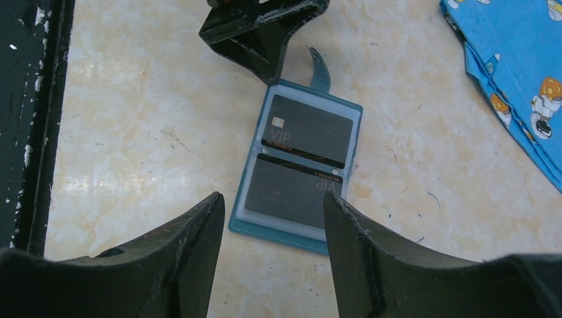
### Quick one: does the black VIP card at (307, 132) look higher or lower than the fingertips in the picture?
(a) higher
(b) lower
(a)

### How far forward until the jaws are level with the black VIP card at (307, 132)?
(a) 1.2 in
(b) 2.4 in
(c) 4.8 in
(c)

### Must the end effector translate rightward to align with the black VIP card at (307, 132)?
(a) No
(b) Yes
(b)

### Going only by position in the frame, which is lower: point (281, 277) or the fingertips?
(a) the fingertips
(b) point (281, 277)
(b)

